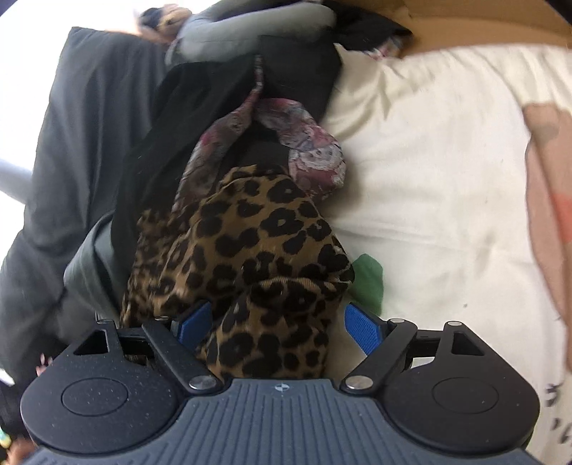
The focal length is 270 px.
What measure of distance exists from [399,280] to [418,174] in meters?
0.089

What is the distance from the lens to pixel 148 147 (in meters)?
0.303

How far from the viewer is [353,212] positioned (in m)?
0.230

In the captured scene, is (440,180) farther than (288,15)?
No

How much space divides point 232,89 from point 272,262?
0.690ft

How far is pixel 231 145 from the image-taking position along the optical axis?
0.259 metres

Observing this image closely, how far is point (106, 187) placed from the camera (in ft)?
1.239

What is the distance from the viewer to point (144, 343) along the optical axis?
74 millimetres

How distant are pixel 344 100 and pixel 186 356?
0.987 feet

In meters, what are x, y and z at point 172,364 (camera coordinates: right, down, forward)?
(-0.030, 0.032, 0.060)

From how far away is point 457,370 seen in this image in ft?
0.173

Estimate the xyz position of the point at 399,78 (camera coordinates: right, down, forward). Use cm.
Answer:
(12.9, -18.6, 23.7)

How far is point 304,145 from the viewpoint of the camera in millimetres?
250

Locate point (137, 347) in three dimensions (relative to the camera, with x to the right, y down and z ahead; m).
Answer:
(-0.050, 0.035, 0.074)

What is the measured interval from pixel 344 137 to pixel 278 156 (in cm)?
7.9

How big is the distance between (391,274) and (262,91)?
0.788 ft

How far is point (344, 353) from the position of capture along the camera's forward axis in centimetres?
18.7

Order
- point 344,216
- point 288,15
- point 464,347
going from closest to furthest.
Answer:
point 464,347 < point 344,216 < point 288,15

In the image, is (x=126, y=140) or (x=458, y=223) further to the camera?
(x=126, y=140)

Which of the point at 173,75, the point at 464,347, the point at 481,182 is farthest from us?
the point at 173,75

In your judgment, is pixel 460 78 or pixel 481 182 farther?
pixel 460 78

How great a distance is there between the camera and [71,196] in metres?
0.380

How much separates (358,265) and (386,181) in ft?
0.256
